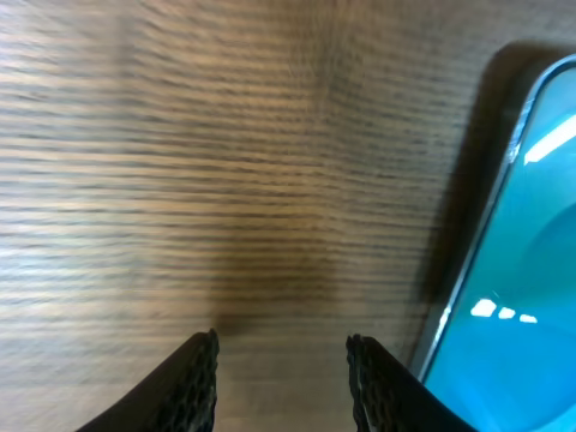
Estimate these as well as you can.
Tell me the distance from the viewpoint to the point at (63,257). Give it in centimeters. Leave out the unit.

8.6

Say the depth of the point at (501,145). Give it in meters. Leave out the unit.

0.086

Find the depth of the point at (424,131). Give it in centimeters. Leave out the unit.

8.5

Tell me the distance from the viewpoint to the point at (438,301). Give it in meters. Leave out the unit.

0.108

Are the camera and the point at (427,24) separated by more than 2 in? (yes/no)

yes

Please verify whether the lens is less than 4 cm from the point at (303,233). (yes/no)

no

